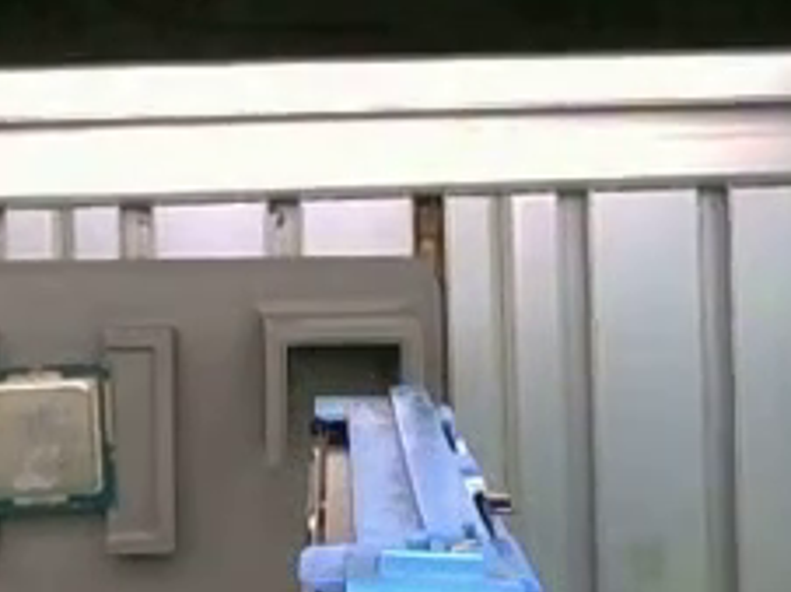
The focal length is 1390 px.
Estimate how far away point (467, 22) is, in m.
1.214
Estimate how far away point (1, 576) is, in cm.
36.3
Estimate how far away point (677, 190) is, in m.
0.385
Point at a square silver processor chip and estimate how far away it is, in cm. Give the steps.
Location: (36, 422)
Edges: (37, 373), (42, 509)
Apparent size = √((42 - 37)² + (509 - 373)²) = 136 px
True size ≈ 3.5 cm
Depth = focal length × true size / apparent size = 1390 × 3.5 / 136 = 35.8 cm
